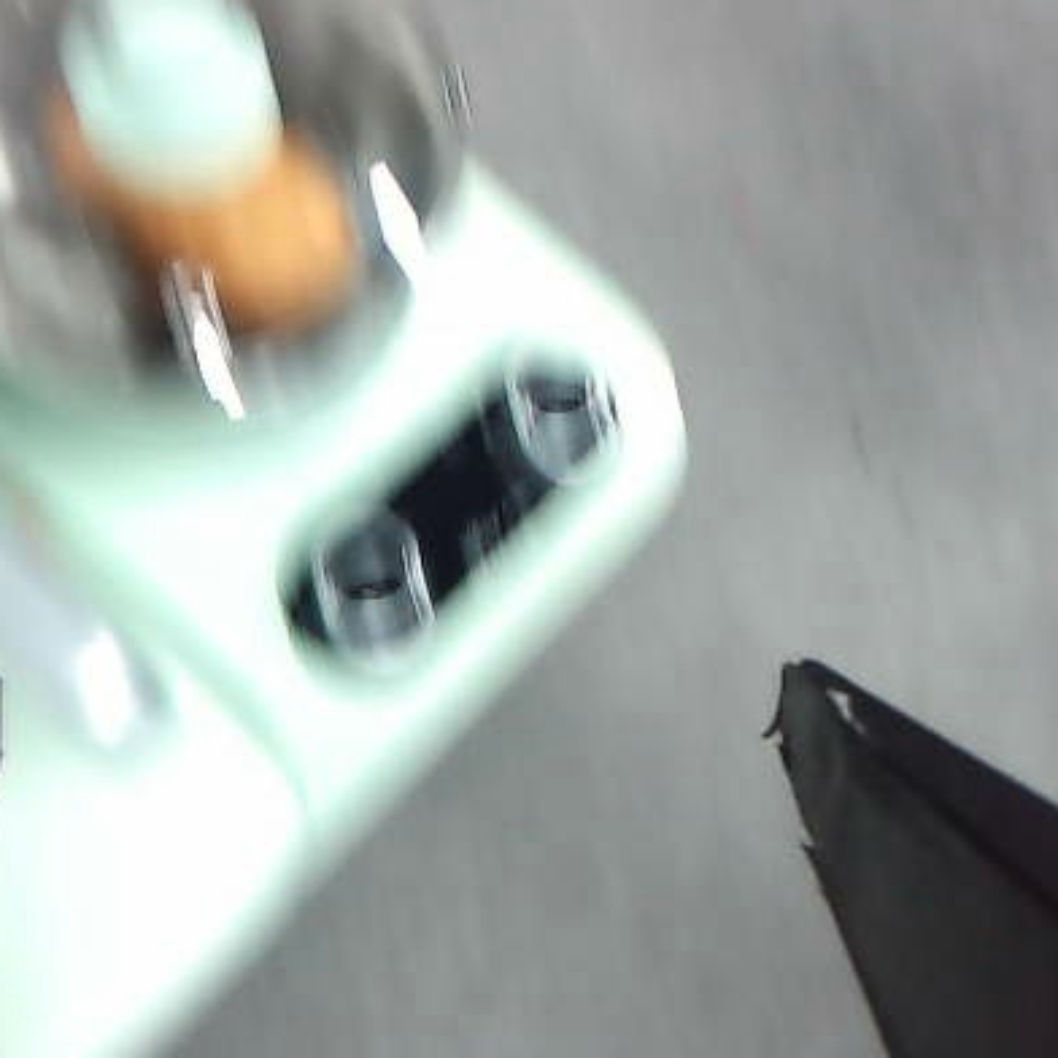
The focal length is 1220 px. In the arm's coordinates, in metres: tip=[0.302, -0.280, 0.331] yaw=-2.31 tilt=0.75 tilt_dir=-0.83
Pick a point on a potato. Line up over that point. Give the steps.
Potato: pixel (279, 238)
Spot straight below the gripper: (326, 844)
Gap right in the picture ≈ -0.017 m
Gap up in the picture ≈ 0.147 m
Picture right, in the arm's axes = (cos(yaw), sin(yaw)) = (cos(-2.31), sin(-2.31)) = (-0.674, -0.739)
Picture up, in the arm's axes = (-sin(yaw), cos(yaw)) = (0.739, -0.674)
Move = gap right × picture right + gap up × picture up = -0.017 × (-0.674, -0.739) + 0.147 × (0.739, -0.674) = (0.120, -0.087) m
New position = tip + move = (0.302, -0.280) + (0.120, -0.087) = (0.422, -0.367) m
Length of the move = √(0.120² + (-0.087)²) = 0.148 m
Lined up before the move (within 0.02 m)? 0.148 ≥ 0.02, so no
